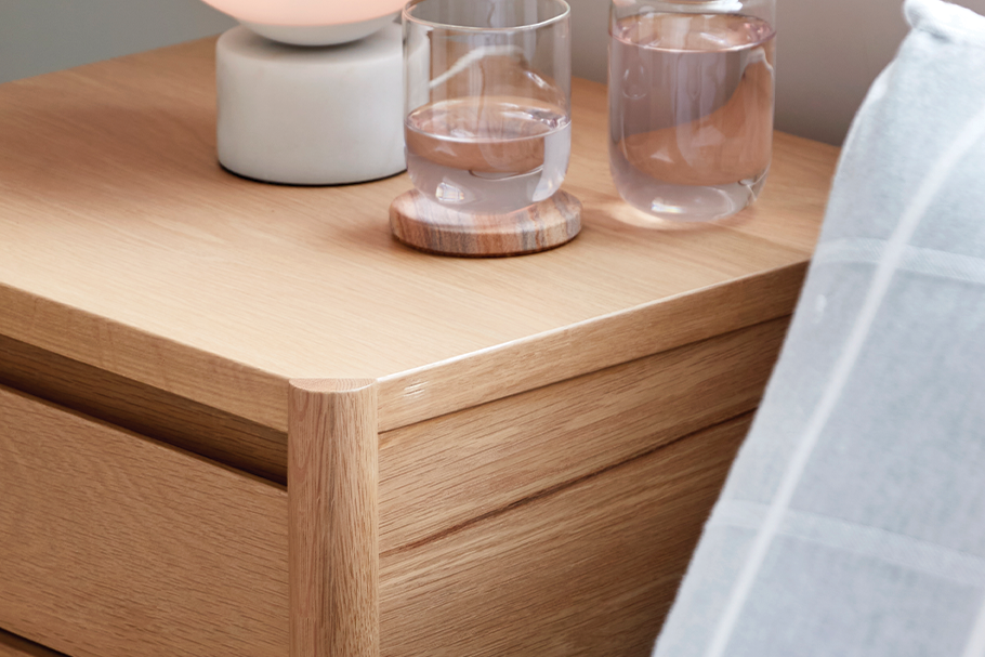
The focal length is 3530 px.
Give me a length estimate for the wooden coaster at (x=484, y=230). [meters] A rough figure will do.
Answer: 0.1 m.
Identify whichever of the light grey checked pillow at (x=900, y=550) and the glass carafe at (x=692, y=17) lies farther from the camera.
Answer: The glass carafe.
